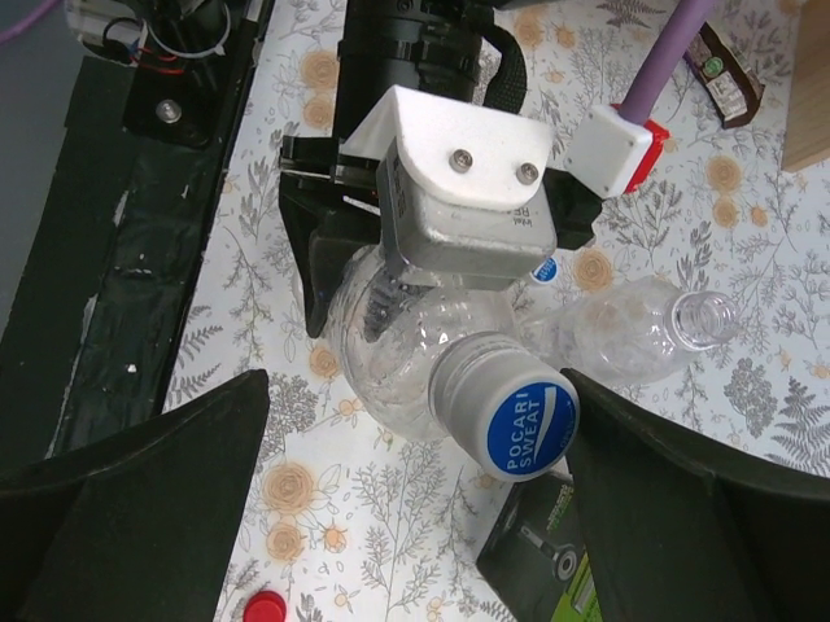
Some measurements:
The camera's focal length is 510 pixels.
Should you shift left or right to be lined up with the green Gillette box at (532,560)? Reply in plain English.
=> To reach the green Gillette box at (532,560), the hand has to go right.
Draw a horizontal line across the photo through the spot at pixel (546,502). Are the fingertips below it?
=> No.
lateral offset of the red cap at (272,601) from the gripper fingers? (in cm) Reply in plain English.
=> Compared with the fingertips, the red cap at (272,601) sits off to the side by 10.7 cm left.
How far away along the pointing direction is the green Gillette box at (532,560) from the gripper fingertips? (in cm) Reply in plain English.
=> Depth-wise, along the approach, the green Gillette box at (532,560) lies in front of the fingers by 1.4 cm.
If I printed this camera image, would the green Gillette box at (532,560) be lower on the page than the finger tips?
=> Yes.
